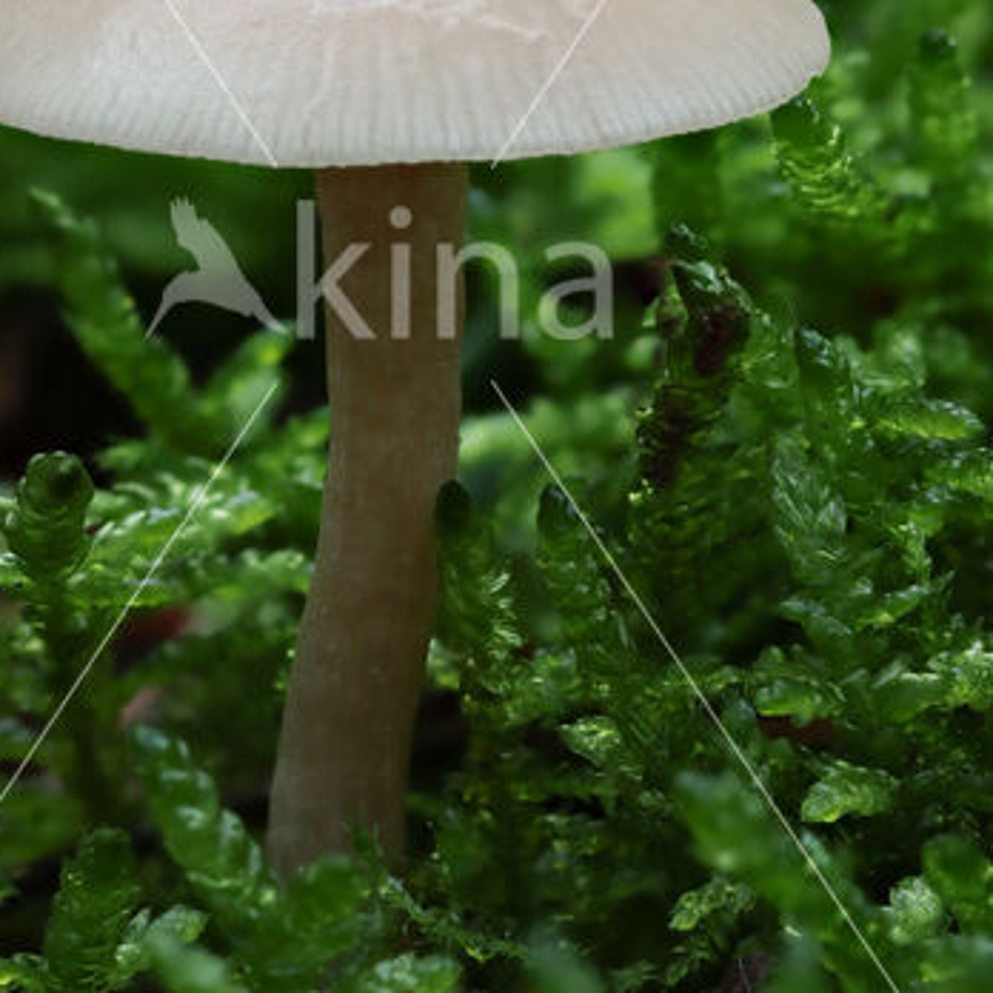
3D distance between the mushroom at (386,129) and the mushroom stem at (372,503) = 2.7 centimetres
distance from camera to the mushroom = 10.1 centimetres
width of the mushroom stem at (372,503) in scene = 0.5 centimetres
